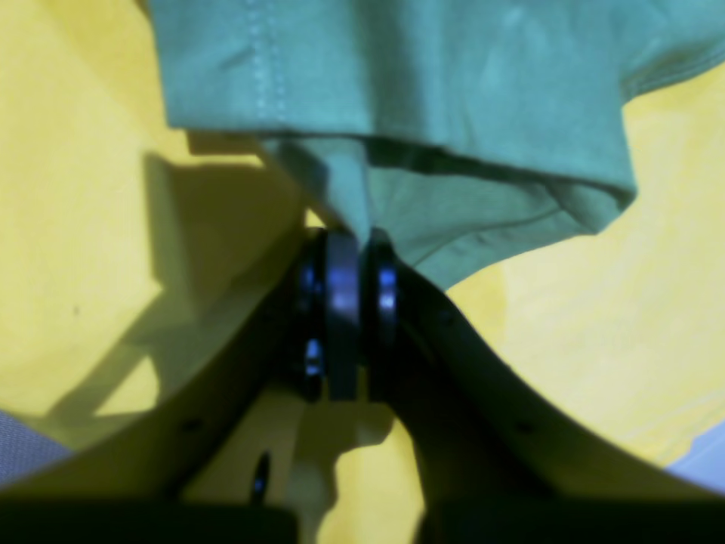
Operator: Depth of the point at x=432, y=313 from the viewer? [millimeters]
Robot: 85 mm
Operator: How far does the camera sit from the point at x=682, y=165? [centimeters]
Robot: 15.6 cm
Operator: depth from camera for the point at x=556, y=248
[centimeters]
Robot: 15.4 cm
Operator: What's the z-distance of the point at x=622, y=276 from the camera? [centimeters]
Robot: 17.0 cm
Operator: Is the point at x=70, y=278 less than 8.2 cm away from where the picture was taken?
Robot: no
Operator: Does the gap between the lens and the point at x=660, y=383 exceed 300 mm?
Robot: no
